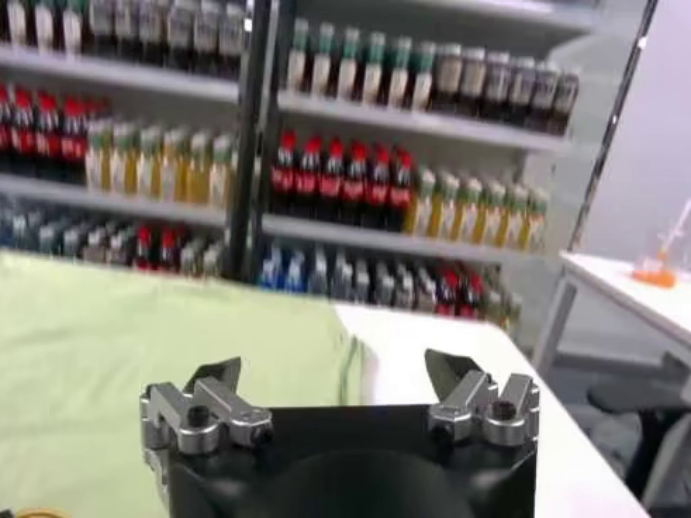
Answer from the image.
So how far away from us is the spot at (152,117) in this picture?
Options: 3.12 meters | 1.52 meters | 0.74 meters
1.52 meters
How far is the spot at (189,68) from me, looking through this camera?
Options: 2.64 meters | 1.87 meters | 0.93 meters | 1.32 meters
1.32 meters
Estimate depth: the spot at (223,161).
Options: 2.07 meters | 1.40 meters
1.40 meters
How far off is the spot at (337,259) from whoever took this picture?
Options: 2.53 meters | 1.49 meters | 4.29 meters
1.49 meters
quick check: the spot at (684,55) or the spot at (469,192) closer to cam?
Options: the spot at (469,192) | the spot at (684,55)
the spot at (469,192)
